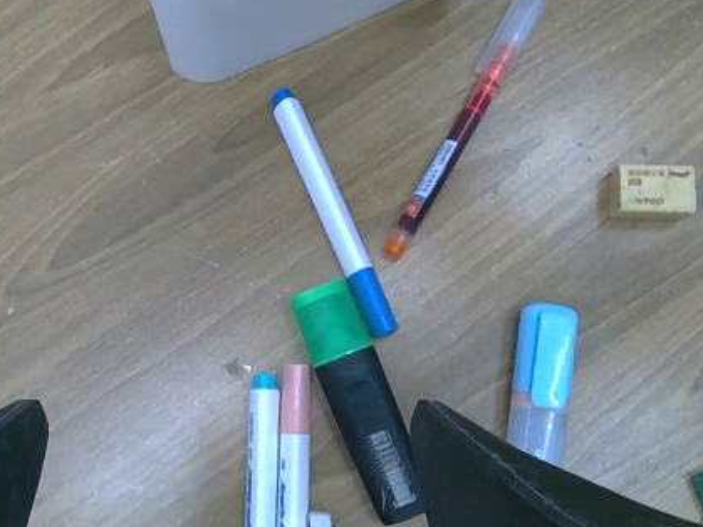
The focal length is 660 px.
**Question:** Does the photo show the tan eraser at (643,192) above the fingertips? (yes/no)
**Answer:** yes

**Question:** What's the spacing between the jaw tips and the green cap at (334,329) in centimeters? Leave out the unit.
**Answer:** 14.0

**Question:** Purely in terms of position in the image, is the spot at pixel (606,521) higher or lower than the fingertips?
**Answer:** lower

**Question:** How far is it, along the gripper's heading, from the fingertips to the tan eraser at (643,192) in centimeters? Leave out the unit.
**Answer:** 14.9

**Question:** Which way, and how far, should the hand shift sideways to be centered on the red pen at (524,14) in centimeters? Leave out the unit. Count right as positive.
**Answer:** +13.2

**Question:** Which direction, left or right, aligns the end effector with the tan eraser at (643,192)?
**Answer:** right

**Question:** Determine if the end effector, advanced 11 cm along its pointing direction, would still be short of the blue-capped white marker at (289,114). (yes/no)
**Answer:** yes

